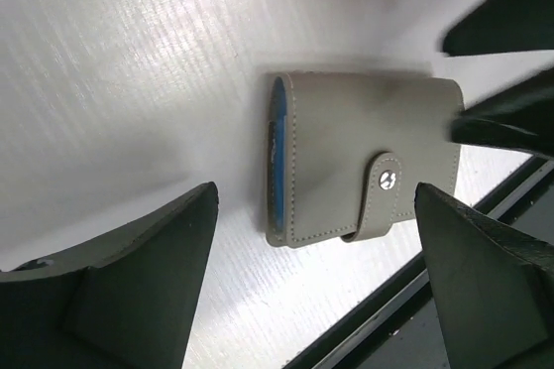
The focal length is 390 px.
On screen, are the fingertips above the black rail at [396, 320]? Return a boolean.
true
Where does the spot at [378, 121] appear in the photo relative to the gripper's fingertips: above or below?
above
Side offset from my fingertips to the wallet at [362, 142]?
right: 0.023 m
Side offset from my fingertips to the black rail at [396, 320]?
right: 0.056 m
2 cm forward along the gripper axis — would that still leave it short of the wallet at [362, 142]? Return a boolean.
true
